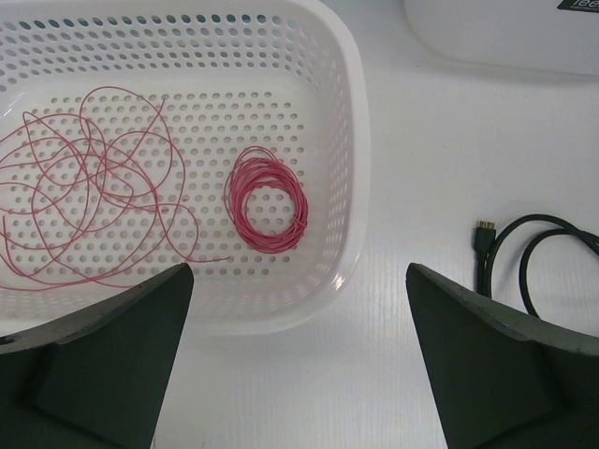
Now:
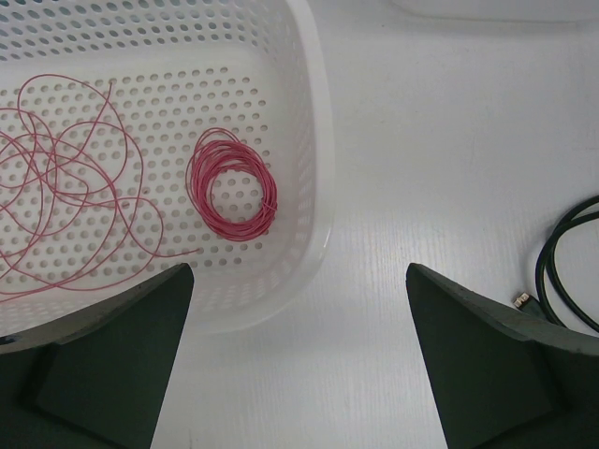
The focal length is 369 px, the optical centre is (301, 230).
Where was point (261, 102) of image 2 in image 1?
[299, 126]
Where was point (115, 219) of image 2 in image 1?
[154, 222]
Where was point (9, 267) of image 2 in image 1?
[52, 258]
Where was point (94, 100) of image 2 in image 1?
[146, 112]
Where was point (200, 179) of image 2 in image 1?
[237, 192]
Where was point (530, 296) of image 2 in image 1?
hidden
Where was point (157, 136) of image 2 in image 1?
[201, 149]
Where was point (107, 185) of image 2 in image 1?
[150, 191]
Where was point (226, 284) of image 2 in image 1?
[252, 293]
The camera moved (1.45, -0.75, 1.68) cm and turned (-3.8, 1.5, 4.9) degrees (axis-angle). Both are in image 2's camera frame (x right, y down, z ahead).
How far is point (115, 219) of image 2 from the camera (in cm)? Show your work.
In image 1: (154, 222)
Lens distortion: small
With the camera's turn undone = (154, 222) rotated by (3.8, -1.5, -4.9) degrees = (141, 210)
Parallax in x = 141 - 115 = 26 px
Pixels from centre = 141 - 301 = -160 px
Depth = (focal length · move right - pixels from centre · move ahead) / parallax = (369 · 1.45 - (-160) · 1.68) / 26 = (535.05 - (-268.8)) / 26 = 803.85 / 26 = 30.9 cm
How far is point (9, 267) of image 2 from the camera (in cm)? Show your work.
In image 1: (52, 258)
Lens distortion: small
With the camera's turn undone = (52, 258) rotated by (3.8, -1.5, -4.9) degrees = (41, 256)
Parallax in x = 41 - 9 = 32 px
Pixels from centre = 41 - 301 = -260 px
Depth = (focal length · move right - pixels from centre · move ahead) / parallax = (369 · 1.45 - (-260) · 1.68) / 32 = (535.05 - (-436.8)) / 32 = 971.85 / 32 = 30.4 cm
